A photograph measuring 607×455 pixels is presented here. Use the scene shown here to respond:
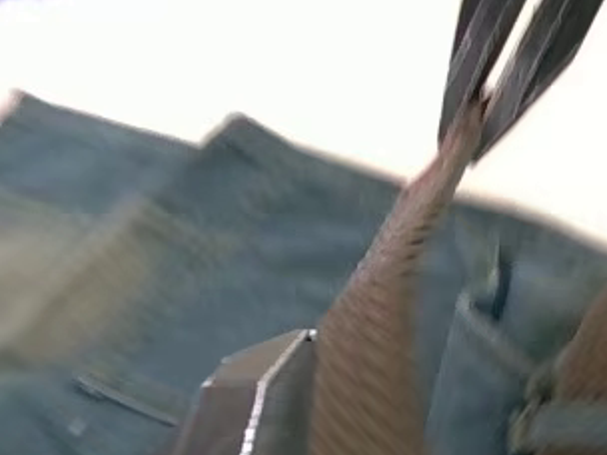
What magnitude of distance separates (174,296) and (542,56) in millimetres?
218

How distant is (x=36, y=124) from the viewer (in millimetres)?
514

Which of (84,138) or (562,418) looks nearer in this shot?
(562,418)

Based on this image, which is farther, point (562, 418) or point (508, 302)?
point (508, 302)

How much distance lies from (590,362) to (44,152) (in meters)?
0.356

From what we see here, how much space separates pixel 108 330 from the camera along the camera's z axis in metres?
0.351

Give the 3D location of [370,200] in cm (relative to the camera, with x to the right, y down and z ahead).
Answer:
(3.4, -1.3, 40.5)

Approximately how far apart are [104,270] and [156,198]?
51 millimetres

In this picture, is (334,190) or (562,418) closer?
(562,418)

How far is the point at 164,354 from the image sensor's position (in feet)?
1.110

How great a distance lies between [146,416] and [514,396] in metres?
0.143

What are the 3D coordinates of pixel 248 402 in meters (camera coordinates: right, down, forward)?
(-0.005, 0.017, 0.076)

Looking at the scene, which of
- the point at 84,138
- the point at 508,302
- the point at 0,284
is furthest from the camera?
the point at 84,138

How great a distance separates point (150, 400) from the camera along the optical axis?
0.319 m

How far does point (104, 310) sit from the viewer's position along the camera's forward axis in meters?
0.362

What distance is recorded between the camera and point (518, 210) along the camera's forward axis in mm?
378

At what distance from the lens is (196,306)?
361 mm

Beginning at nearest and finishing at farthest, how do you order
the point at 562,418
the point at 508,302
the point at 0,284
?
the point at 562,418 < the point at 508,302 < the point at 0,284

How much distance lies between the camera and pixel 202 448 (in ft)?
0.231

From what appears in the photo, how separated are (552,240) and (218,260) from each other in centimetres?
15.5

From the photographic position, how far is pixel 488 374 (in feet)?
0.902

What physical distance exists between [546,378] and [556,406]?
0.56 inches

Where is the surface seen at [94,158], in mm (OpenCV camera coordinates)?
(-116, -37, 477)
